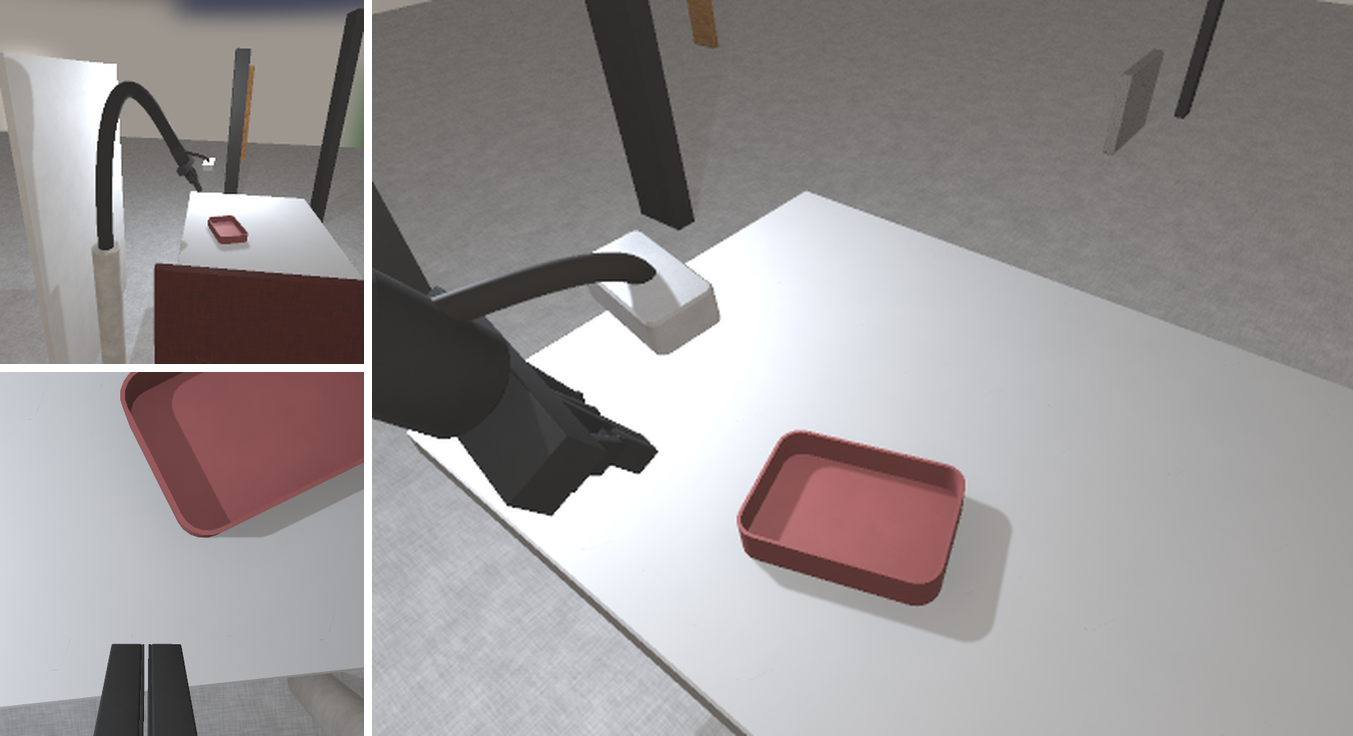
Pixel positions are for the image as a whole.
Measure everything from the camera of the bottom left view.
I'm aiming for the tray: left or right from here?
right
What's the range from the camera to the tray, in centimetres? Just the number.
22.4
